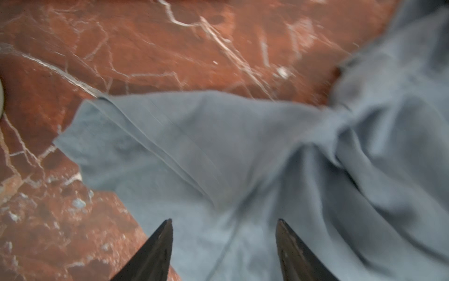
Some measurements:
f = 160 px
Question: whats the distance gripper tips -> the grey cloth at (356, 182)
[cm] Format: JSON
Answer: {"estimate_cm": 10.9}

